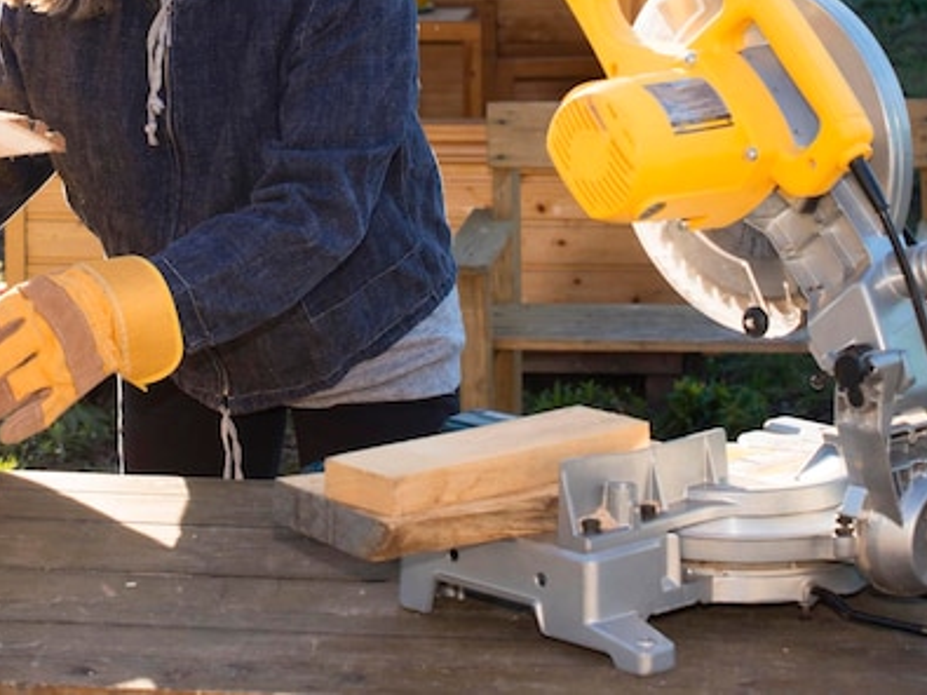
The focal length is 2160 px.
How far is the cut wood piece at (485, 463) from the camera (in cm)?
231.6
